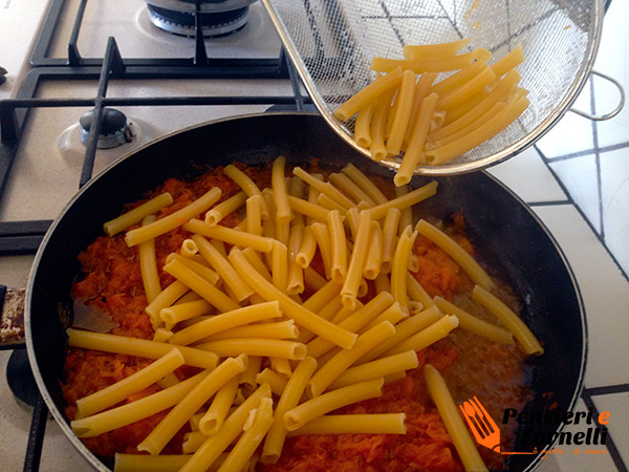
Find the distance between the gas burner at (208, 21) and the camera. 52.0 centimeters
Find the distance between point (347, 59) and the camera. 44.1 centimeters
Find the distance between the yellow pasta tube at (137, 347) and the camera. 33.0 centimeters
Find the distance between point (386, 386) and the camera. 33.8 centimeters
Find the distance between point (9, 80) and the camera. 46.3 centimeters
Find the distance between point (14, 137) and the camera. 42.8 centimeters
